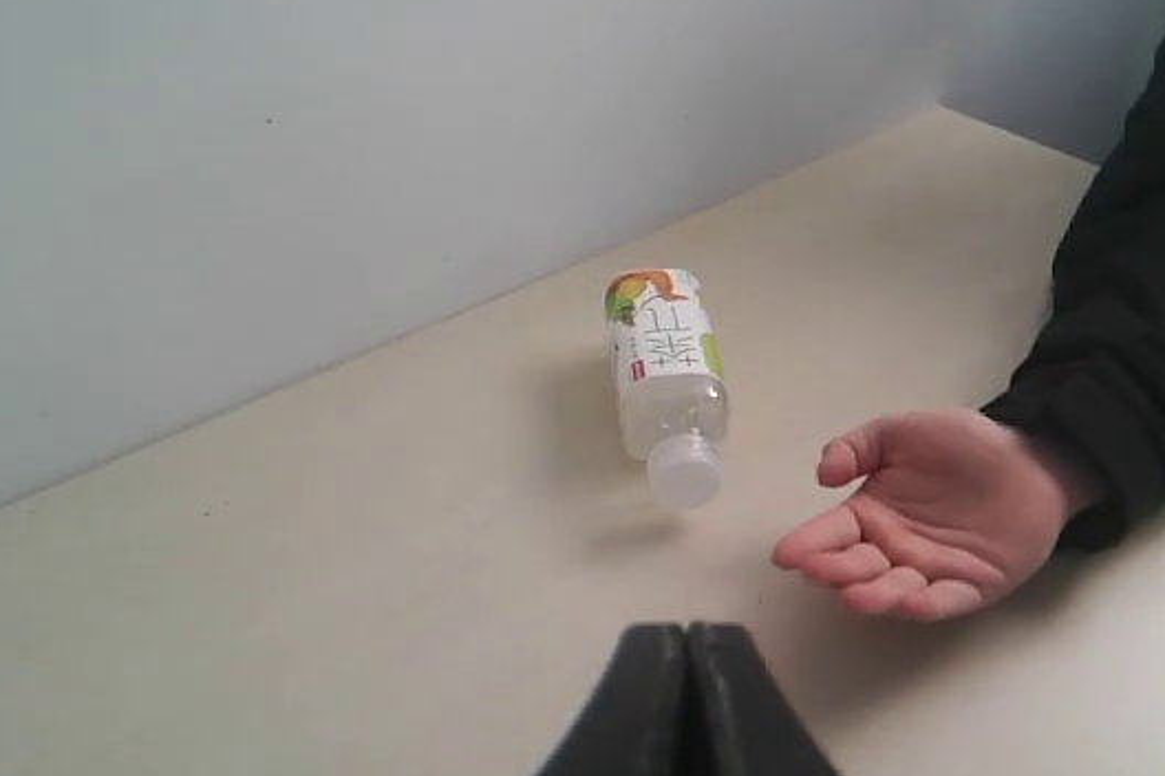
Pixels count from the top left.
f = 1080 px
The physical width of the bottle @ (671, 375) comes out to 58 millimeters.
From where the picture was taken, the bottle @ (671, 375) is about 592 millimeters away.
